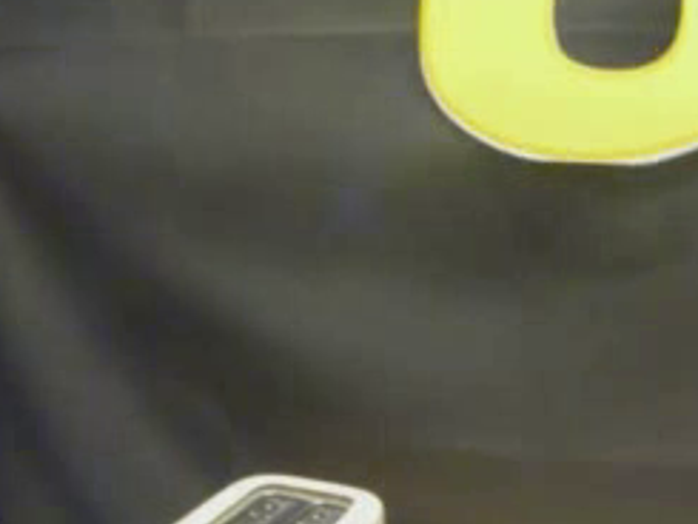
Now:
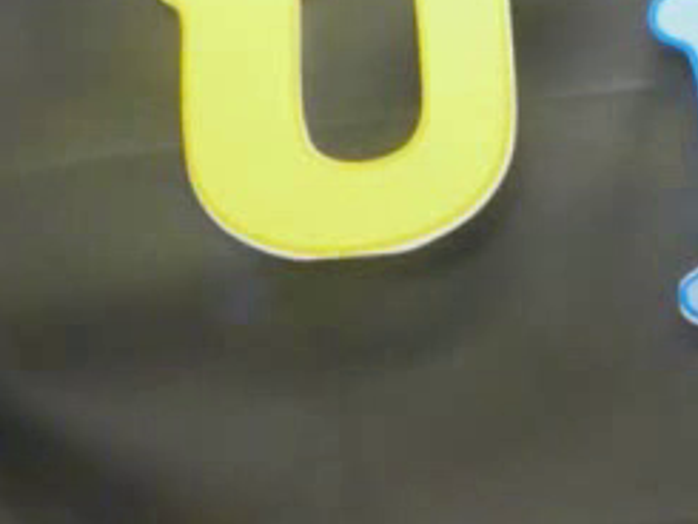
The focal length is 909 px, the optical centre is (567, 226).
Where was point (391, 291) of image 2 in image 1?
[601, 205]
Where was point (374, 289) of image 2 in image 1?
[585, 200]
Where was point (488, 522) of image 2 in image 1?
[662, 449]
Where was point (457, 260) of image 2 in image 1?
[676, 183]
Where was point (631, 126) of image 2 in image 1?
out of view
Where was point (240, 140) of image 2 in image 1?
[482, 34]
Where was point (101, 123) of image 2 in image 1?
[327, 4]
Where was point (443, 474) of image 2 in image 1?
[628, 396]
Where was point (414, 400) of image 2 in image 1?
[616, 318]
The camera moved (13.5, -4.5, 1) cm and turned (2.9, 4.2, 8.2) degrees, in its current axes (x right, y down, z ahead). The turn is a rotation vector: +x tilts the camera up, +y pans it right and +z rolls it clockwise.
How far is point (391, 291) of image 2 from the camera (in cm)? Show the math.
Match in image 1: (601, 205)
Lens distortion: too large to triangulate
Depth ≈ 76.5 cm
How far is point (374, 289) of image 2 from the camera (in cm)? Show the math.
Match in image 1: (585, 200)
Lens distortion: too large to triangulate
Depth ≈ 76.6 cm
